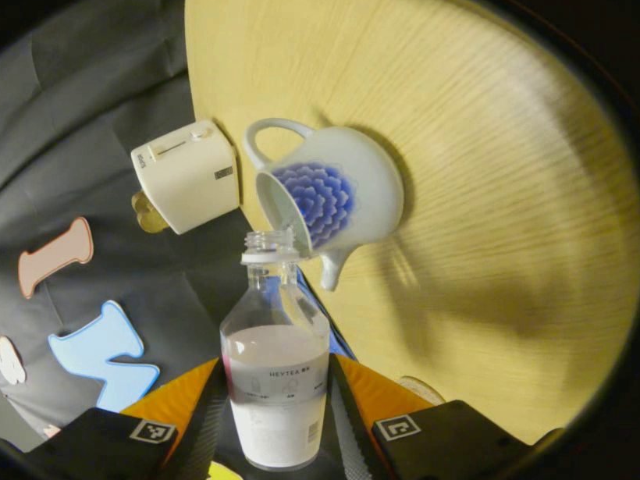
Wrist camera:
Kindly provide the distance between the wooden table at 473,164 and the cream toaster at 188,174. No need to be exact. 35 centimeters
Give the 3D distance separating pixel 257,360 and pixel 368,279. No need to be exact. 16 centimeters
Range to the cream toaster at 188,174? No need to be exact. 32 centimeters
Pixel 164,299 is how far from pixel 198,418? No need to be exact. 48 centimeters
